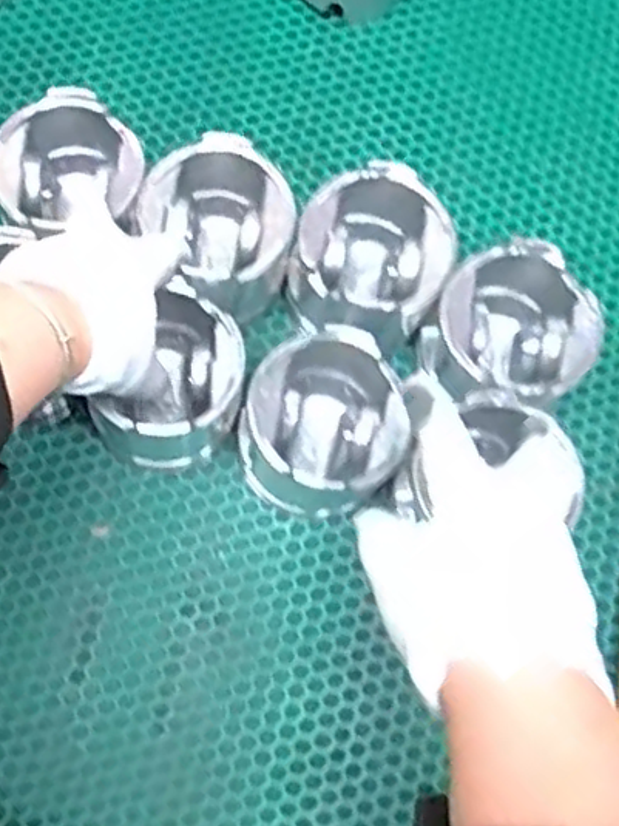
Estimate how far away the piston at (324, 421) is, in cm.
53.9
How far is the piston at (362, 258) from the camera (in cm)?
56.9
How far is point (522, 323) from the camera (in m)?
0.513
